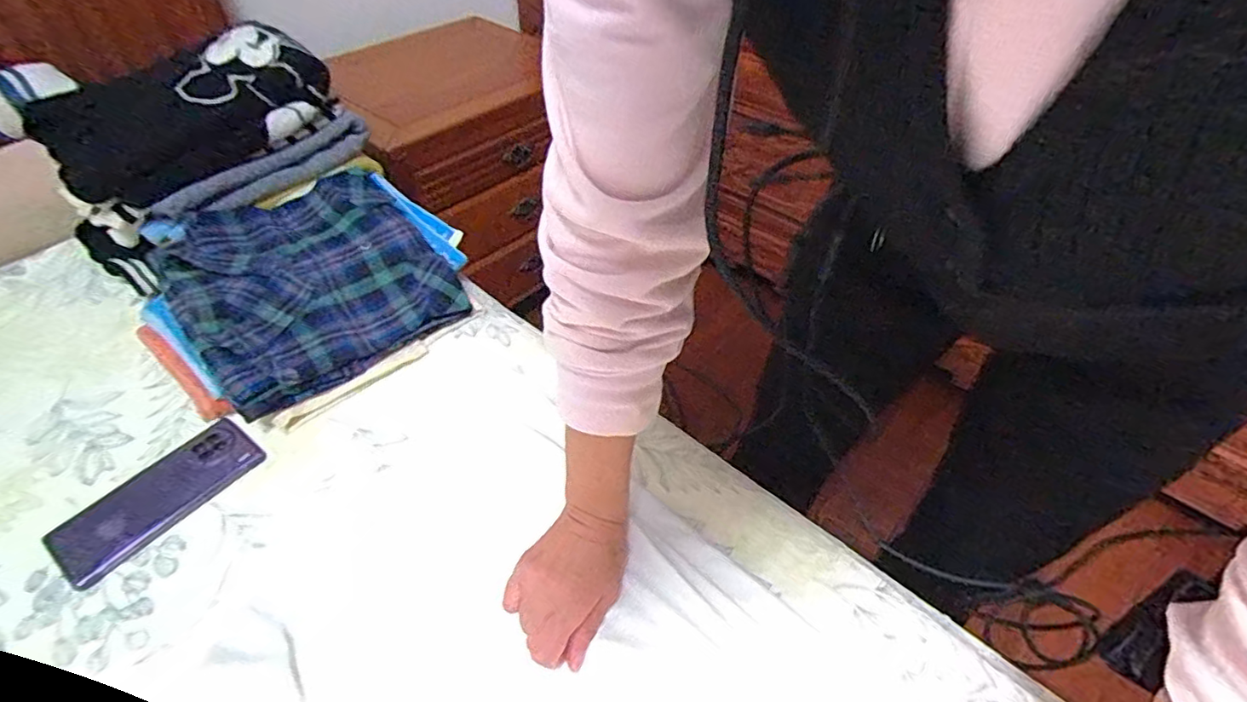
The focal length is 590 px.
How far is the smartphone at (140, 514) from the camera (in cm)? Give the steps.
Edge pixels: (58, 567), (251, 438)
True size across the line of sight ≈ 21.6 cm
Apparent size = √((251 - 58)² + (567 - 438)²) = 232 px
Distance from the camera = focal length · true size / apparent size = 590 · 21.6 / 232 = 54.9 cm
